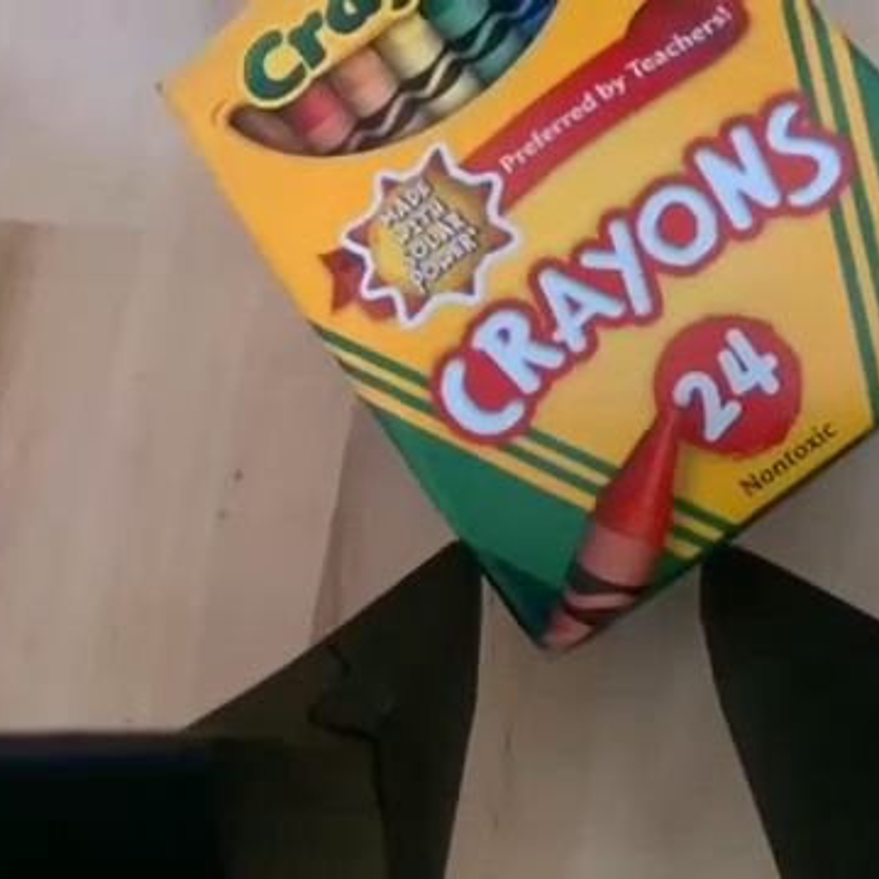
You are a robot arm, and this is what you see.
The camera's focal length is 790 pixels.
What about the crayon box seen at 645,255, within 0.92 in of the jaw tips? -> Nope.
